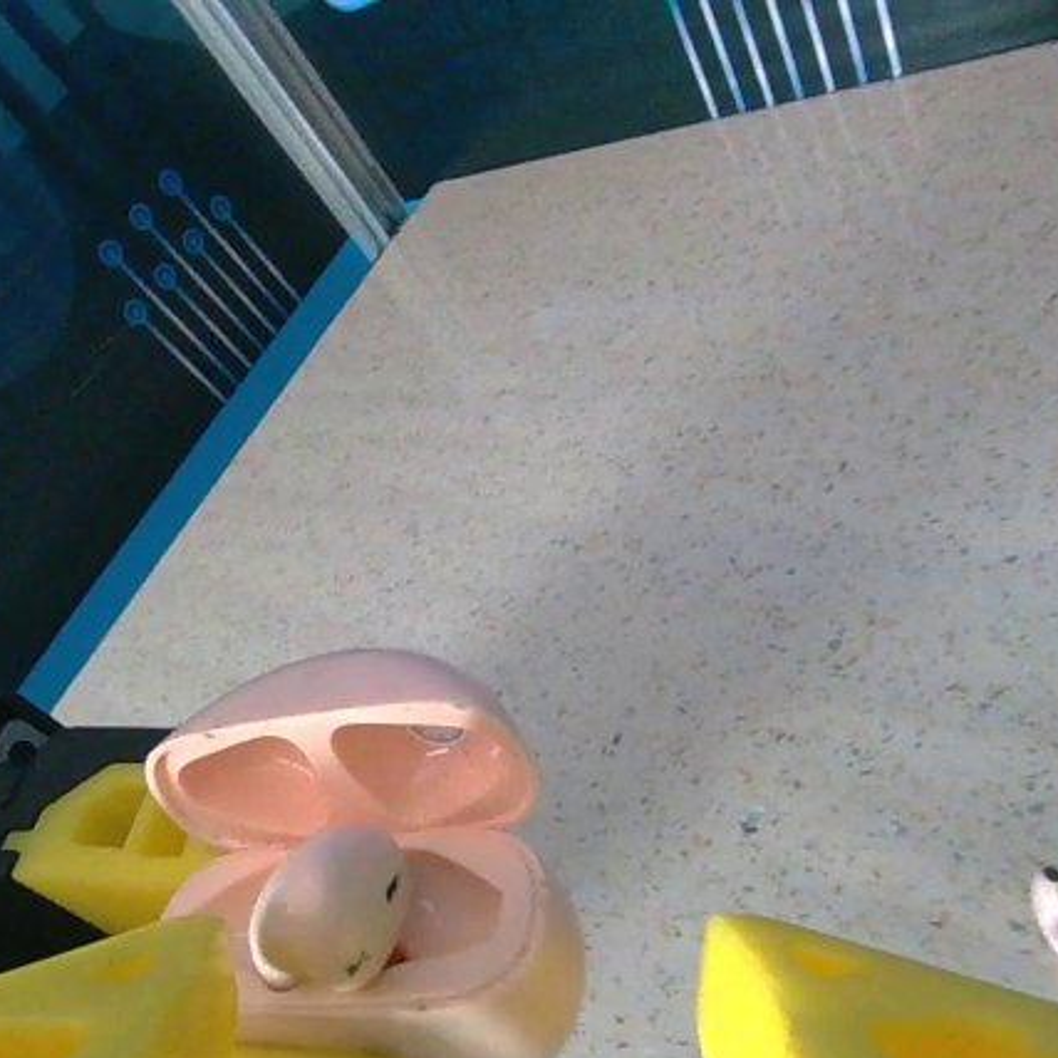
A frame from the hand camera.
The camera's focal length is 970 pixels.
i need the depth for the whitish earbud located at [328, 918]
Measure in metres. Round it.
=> about 0.09 m
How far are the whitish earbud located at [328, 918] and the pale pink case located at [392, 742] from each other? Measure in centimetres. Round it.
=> about 2 cm
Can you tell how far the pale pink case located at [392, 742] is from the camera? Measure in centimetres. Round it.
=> about 11 cm
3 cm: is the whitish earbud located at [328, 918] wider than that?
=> no
